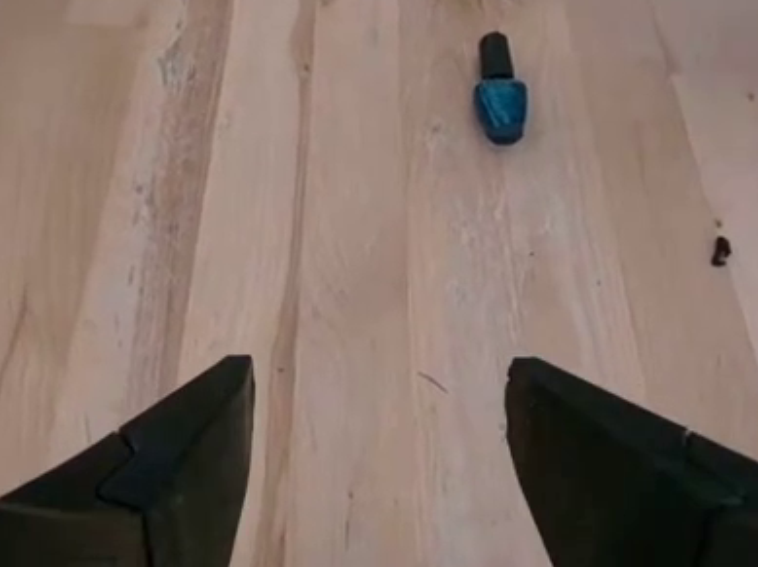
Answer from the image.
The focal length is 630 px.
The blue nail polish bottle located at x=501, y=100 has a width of 25 millimetres.
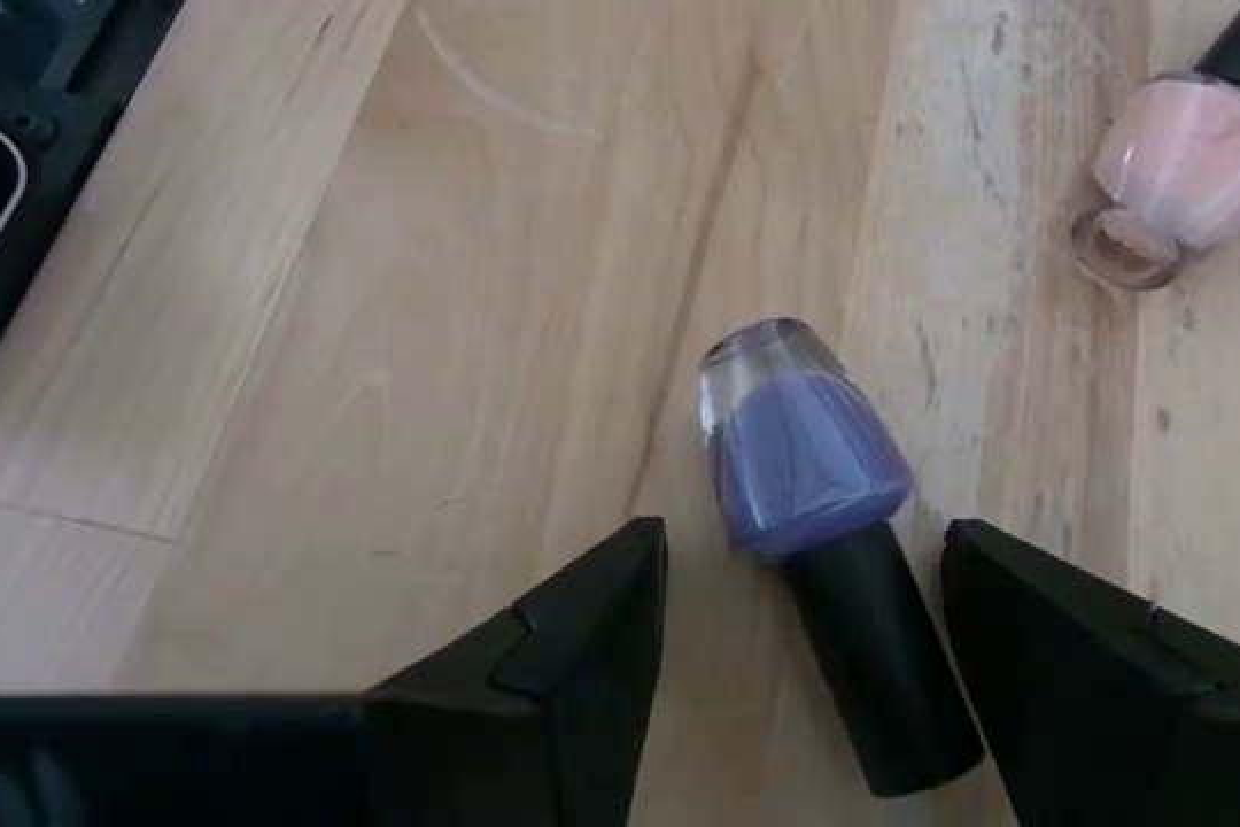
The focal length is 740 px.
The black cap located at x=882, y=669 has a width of 15 millimetres.
